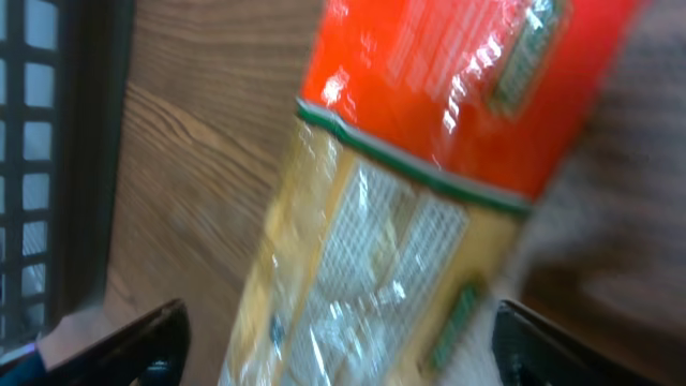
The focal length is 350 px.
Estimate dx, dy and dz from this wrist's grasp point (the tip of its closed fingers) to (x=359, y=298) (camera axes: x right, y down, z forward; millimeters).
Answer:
(6, -4, 6)

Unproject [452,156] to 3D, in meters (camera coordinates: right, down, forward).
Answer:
(0.027, -0.009, 0.084)

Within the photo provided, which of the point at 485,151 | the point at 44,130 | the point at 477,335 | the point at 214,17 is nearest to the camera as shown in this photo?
the point at 485,151

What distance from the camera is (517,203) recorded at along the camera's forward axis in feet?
0.295

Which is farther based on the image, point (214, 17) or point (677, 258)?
point (214, 17)

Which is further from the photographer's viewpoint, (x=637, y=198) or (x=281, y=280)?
(x=281, y=280)

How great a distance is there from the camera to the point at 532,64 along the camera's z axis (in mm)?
80

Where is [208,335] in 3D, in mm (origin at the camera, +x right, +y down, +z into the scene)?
(-82, 89, 215)

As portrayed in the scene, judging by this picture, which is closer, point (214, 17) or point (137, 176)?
point (214, 17)

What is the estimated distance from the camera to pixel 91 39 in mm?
235

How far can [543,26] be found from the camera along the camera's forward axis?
0.254ft

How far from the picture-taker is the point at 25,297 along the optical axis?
26.2 cm

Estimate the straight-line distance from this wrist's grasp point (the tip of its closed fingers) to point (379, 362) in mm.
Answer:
21

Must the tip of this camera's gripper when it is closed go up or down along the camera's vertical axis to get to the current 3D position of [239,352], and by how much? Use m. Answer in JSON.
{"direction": "down", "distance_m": 0.030}

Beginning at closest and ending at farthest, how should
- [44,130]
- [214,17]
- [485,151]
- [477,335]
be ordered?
[485,151] → [477,335] → [214,17] → [44,130]

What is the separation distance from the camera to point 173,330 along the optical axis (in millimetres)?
85

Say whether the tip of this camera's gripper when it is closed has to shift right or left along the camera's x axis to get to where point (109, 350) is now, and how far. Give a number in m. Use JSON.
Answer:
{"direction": "left", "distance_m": 0.044}

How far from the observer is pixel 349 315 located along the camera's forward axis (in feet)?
0.336

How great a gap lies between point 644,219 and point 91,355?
128 mm

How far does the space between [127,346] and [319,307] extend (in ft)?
0.175

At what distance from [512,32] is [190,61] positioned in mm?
191

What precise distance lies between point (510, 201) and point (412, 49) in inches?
1.80

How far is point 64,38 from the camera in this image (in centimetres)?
22.2

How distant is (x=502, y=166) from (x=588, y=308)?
50mm

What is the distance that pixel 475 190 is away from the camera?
8.6 cm

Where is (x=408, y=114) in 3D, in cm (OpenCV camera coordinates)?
(1.7, -1.9, 8.7)

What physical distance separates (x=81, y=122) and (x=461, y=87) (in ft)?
0.905
